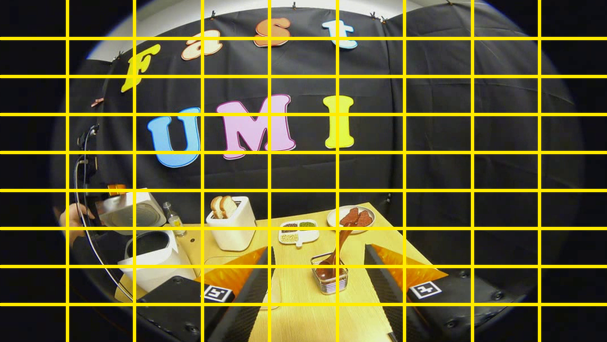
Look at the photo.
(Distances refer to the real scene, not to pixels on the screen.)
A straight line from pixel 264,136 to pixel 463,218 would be 106.4cm long.
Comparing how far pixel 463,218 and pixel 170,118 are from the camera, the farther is pixel 170,118.
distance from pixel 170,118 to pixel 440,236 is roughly 156.7cm
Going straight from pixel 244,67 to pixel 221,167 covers 56.6cm.
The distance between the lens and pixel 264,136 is 83.3cm.
